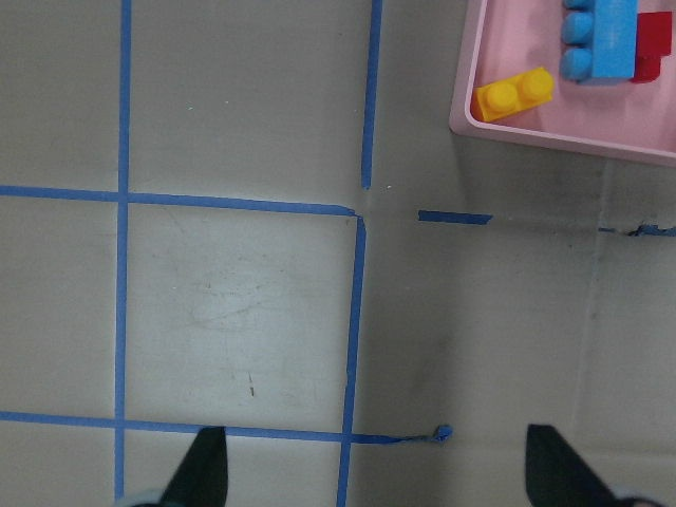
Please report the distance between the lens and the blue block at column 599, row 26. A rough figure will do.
about 44 cm
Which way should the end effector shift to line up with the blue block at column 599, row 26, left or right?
right
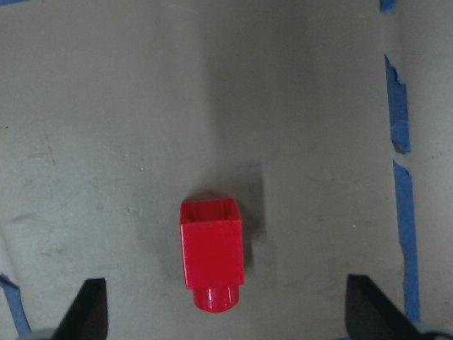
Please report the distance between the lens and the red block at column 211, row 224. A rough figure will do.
about 20 cm
